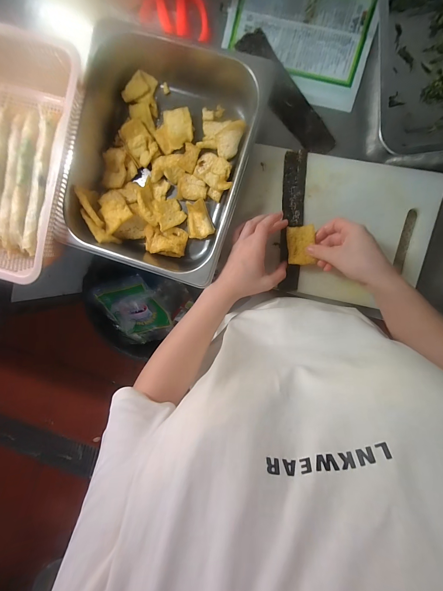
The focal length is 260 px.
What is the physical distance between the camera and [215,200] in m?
0.428

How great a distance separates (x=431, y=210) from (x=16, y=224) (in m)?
0.634

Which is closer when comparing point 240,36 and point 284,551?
point 284,551

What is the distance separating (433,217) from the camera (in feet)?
1.255

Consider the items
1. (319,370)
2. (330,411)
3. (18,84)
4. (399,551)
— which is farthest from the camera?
(18,84)

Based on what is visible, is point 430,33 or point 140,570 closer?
point 140,570

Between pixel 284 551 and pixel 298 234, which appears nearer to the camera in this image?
pixel 284 551

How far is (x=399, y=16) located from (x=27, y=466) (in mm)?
2422

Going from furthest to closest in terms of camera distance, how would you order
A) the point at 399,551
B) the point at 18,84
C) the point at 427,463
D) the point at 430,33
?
1. the point at 18,84
2. the point at 430,33
3. the point at 427,463
4. the point at 399,551

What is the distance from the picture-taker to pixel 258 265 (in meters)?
0.367

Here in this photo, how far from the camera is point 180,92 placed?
1.349 ft

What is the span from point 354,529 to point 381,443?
0.160 ft

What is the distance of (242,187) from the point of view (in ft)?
1.345

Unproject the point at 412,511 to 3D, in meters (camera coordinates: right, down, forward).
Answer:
(0.097, 0.110, 0.130)

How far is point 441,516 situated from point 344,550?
0.050 metres

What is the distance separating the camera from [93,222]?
1.338 feet

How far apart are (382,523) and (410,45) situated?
1.881ft

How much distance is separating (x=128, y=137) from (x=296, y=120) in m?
0.268

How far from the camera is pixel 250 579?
129mm

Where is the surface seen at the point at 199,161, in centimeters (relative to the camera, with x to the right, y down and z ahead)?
(-3.6, -21.9, 41.8)

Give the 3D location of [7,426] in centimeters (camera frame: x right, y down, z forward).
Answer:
(-119.9, 73.6, 143.0)

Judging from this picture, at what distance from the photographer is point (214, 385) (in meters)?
0.220

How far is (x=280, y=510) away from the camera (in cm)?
15.0
